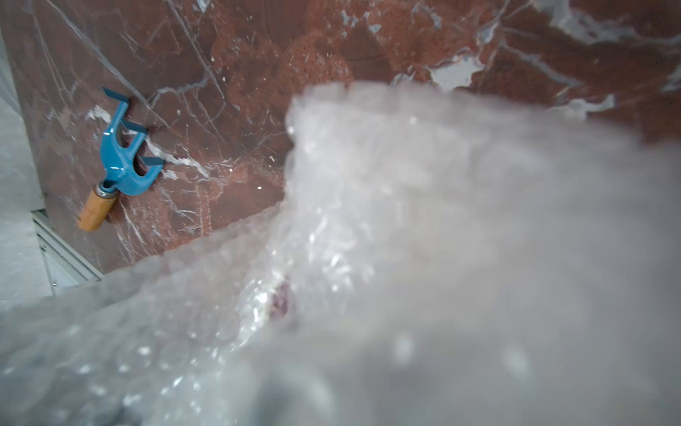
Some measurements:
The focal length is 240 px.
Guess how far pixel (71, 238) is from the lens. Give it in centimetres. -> About 39.3cm.
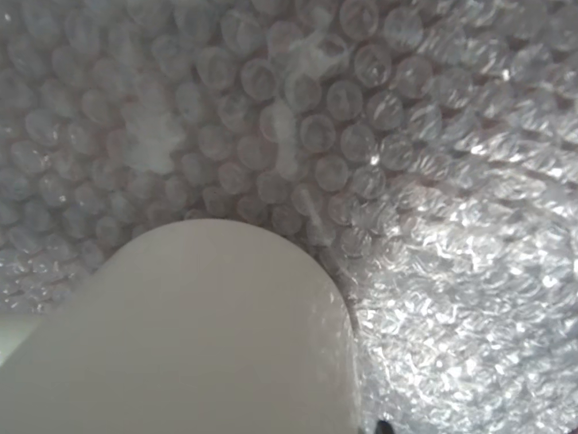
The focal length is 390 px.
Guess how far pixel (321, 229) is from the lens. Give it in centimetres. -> About 12.0cm.
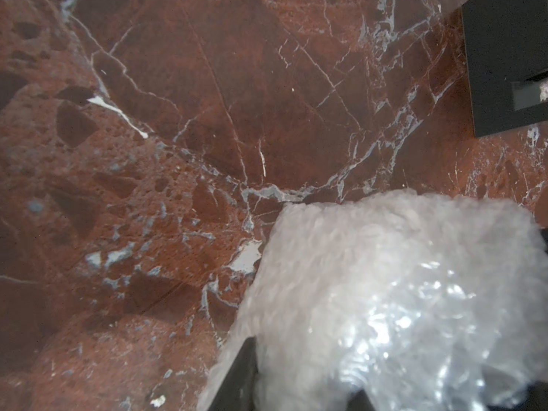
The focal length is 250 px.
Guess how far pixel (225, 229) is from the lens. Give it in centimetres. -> About 14.0cm.
